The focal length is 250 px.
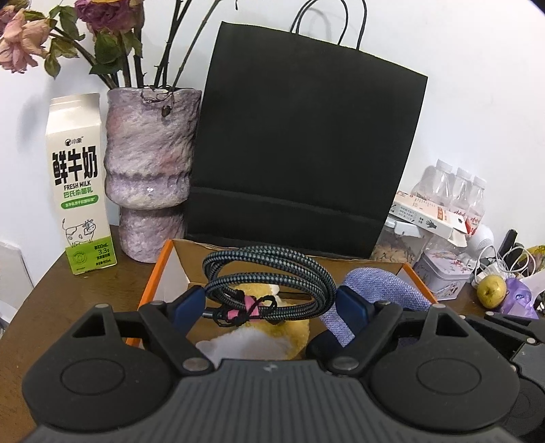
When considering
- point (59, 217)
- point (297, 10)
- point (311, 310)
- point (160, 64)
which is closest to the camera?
point (311, 310)

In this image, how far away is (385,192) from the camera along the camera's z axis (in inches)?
11.67

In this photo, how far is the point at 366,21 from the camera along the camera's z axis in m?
0.281

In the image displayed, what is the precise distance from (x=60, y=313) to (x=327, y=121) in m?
0.391

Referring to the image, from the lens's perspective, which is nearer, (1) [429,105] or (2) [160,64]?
(2) [160,64]

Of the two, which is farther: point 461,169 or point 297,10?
point 461,169

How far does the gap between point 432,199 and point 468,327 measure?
1.356 ft

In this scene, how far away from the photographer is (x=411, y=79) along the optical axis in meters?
0.226

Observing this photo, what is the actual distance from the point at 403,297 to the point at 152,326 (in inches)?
7.01

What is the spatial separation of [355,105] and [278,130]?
92 millimetres

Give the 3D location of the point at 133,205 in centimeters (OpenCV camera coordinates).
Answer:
(-16.8, -2.7, 27.7)

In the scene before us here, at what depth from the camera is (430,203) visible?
377mm

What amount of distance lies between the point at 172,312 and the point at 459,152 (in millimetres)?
538

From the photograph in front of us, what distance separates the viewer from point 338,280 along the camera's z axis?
334 millimetres

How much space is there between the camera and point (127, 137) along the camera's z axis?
24.0 cm

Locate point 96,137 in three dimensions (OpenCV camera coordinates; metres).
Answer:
(-0.200, -0.103, 0.227)

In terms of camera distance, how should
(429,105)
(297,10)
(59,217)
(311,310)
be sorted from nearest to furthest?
1. (311,310)
2. (59,217)
3. (297,10)
4. (429,105)

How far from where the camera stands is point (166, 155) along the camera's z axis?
0.267 m

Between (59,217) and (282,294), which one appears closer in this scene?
(59,217)

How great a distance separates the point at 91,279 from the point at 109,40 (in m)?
0.307

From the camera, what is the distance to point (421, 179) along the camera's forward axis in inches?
16.33

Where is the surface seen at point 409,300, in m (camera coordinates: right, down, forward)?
(0.108, 0.057, 0.172)

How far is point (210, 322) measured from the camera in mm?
274
